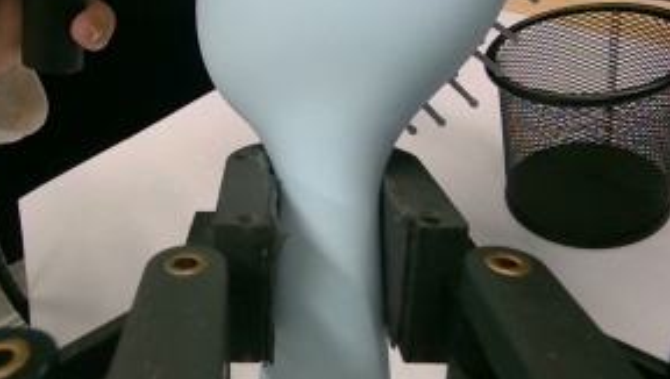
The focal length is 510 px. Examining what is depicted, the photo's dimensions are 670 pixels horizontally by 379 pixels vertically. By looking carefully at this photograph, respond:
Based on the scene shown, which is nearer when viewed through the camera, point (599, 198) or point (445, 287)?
point (445, 287)

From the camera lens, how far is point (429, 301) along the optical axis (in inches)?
3.25

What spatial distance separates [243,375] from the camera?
0.276 m

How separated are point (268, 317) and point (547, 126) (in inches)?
7.84

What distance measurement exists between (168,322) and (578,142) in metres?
0.226

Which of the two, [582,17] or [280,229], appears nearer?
[280,229]

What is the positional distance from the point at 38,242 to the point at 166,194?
12.3 centimetres

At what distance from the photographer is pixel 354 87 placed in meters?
0.090

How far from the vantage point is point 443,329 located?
0.084 meters

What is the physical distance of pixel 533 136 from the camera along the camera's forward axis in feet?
0.826

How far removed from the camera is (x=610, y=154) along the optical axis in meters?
0.242

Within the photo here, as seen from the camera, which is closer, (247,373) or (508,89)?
(508,89)

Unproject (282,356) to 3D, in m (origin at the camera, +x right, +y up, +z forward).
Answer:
(-0.009, -0.029, 0.090)

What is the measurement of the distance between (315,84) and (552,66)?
232 mm

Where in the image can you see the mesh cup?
(599, 122)

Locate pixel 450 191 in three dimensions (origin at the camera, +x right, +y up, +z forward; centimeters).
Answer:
(7.3, -0.1, 34.1)

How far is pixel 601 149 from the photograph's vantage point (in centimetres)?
24.1

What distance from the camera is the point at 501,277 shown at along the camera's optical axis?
7.2cm
